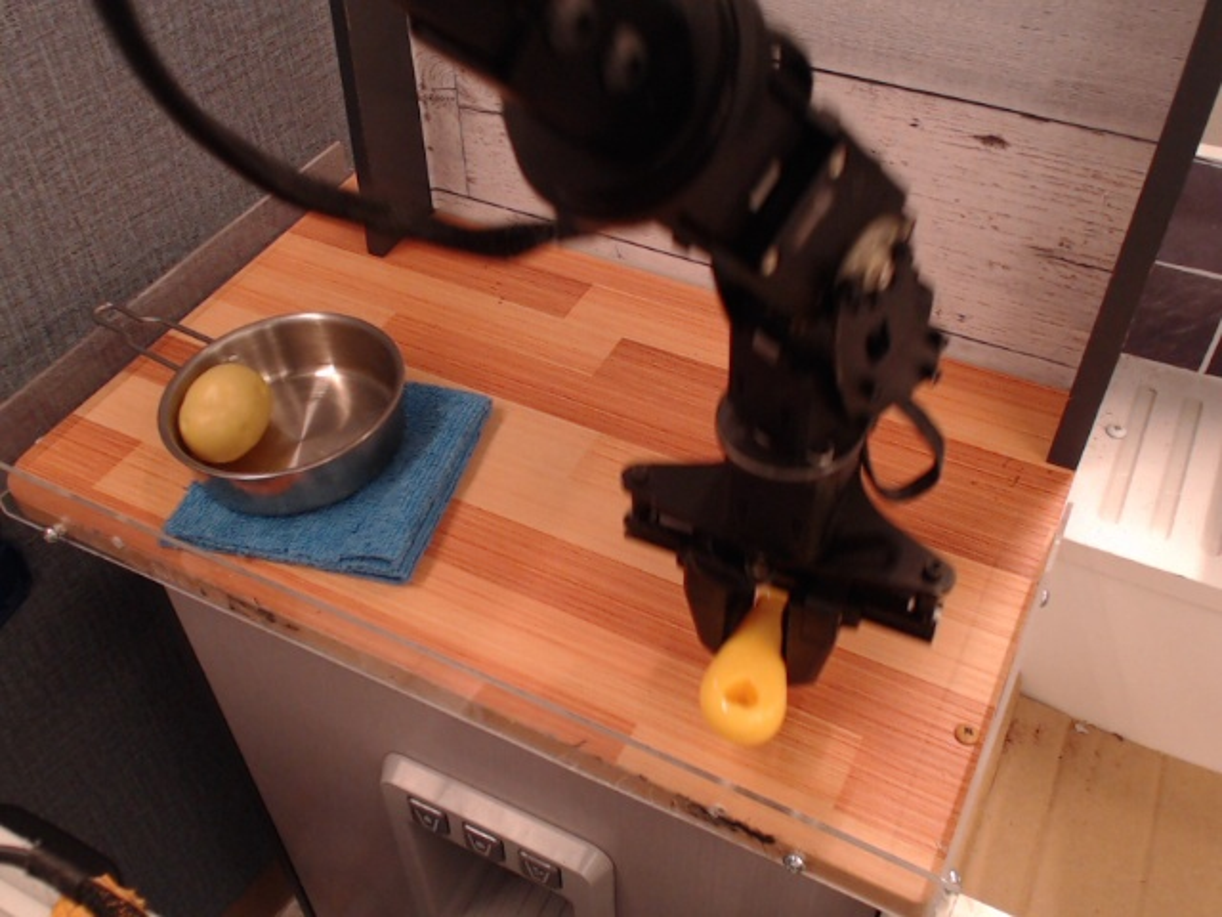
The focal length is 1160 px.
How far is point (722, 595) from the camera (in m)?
0.360
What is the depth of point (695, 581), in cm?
36.1
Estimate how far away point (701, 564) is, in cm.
35.4
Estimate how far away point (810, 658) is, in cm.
36.2
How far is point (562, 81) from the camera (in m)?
0.168
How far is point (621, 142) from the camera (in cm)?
18.3
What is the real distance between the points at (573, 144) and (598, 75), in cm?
1.7
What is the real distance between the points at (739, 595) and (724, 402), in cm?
9.3
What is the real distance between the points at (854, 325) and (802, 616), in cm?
11.7
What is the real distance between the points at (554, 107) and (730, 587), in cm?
22.2
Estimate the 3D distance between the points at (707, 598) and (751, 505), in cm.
5.0
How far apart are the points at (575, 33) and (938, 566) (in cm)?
21.1
